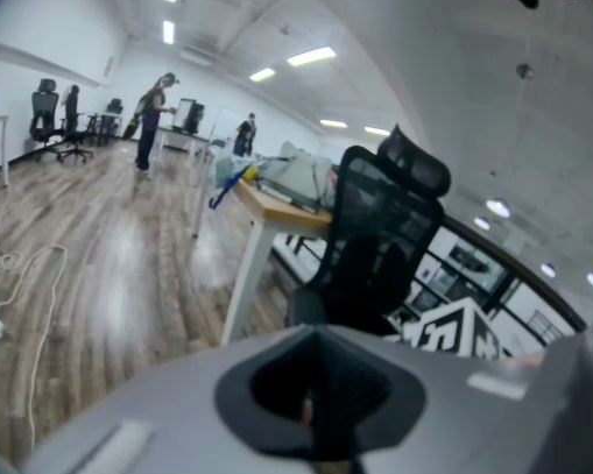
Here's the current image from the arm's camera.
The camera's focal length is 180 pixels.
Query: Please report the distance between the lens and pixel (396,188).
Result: 0.53 meters.
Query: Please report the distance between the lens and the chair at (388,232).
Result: 0.56 meters.
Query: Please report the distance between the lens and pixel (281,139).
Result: 5.10 meters.
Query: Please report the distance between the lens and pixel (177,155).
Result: 4.08 meters.
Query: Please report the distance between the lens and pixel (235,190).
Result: 0.58 meters.
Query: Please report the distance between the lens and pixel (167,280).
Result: 0.95 meters.
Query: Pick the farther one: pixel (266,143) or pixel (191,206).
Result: Pixel (266,143).
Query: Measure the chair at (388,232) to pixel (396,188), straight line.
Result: 0.16 meters.
